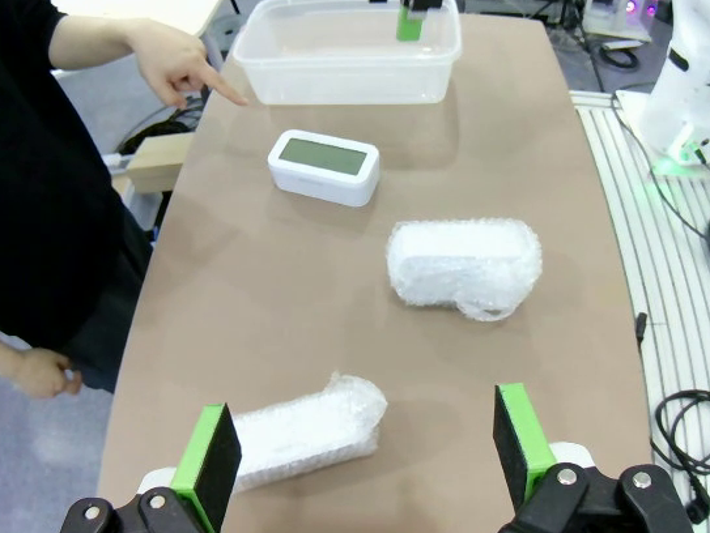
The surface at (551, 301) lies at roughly 51.1cm from the camera.
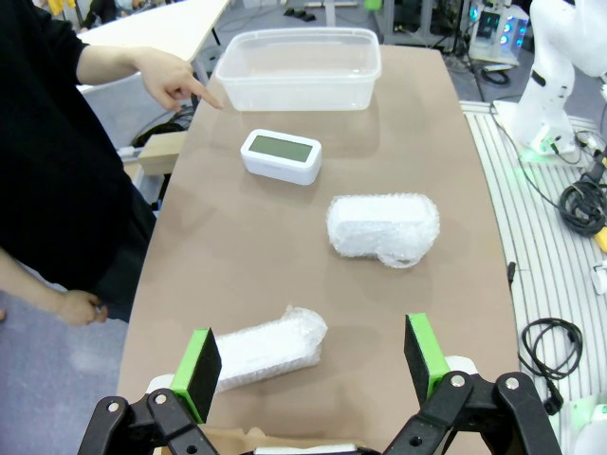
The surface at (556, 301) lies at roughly 57.7cm from the camera.
